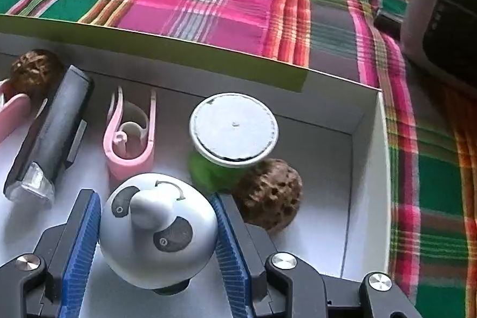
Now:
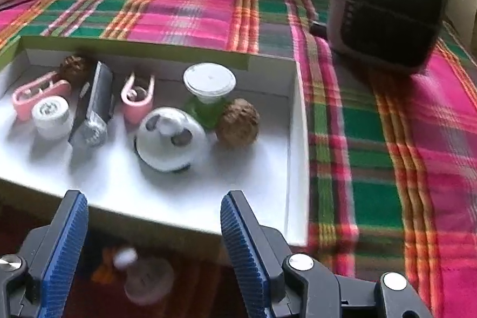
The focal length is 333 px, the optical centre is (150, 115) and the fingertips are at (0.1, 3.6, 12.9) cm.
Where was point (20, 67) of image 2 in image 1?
out of view
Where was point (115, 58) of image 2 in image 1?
[102, 53]
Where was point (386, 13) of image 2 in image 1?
out of view
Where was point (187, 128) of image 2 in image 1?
[183, 215]
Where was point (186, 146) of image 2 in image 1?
[180, 252]
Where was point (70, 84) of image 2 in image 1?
[28, 97]
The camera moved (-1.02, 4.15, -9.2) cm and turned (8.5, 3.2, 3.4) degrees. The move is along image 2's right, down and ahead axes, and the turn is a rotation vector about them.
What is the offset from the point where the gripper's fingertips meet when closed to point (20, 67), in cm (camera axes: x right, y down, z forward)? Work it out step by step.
In image 1: out of view, so can't triangulate
Depth ≈ 29.2 cm
Right of the camera ≈ -12.2 cm
Down from the camera ≈ -4.5 cm
Offset = (right, down, depth) − fingertips = (-12.2, -4.5, 29.2) − (0.1, 3.6, 12.9) = (-12.3, -8.1, 16.3) cm
Would closing now pinch that exact spot? no
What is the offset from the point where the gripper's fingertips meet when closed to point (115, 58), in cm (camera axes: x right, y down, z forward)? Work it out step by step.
In image 1: (102, 53)
Lens distortion: small
With the camera's turn undone = (102, 53) rotated by (-8.5, -3.2, -3.4) degrees = (82, 106)
Shift in y = 106 − 58 = 48 px
Pixels from centre = 106 − 115 = -9 px
Depth = (focal length × move down − pixels from centre × move ahead) ÷ shift = (333 × 4.15 − (-9) × (-9.2)) ÷ 48 = (1381.95 − 82.8) ÷ 48 = 1299.15 ÷ 48 = 27.1 cm
Right of the camera = (x − centre x) × depth ÷ focal length = (115 − 150) × 27.1 ÷ 333 = -2.8 cm
Down from the camera = (y − centre y) × depth ÷ focal length = (58 − 115) × 27.1 ÷ 333 = -4.6 cm
Offset = (right, down, depth) − fingertips = (-2.8, -4.6, 27.1) − (0.1, 3.6, 12.9) = (-2.9, -8.2, 14.2) cm
Would closing now pinch that exact spot? no
